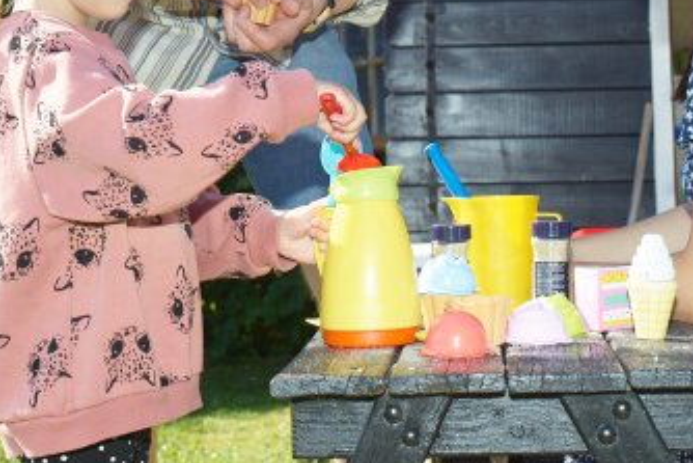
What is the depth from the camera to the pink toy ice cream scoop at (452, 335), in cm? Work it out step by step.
Edges: (422, 344), (490, 343)
True span across the view ≈ 7.8 cm
Span in the image = sqrt((490 - 422)^2 + (344 - 343)^2) = 68 px
Focal length ≈ 1760 px
Depth = focal length * true span / span in the image = 1760 * 7.8 / 68 = 201.9 cm
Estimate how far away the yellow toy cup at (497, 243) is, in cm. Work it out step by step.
Edges: (512, 194), (513, 307)
True span across the view ≈ 15.4 cm
Span in the image = sqrt((513 - 512)^2 + (307 - 194)^2) = 113 px
Depth = focal length * true span / span in the image = 1760 * 15.4 / 113 = 239.9 cm
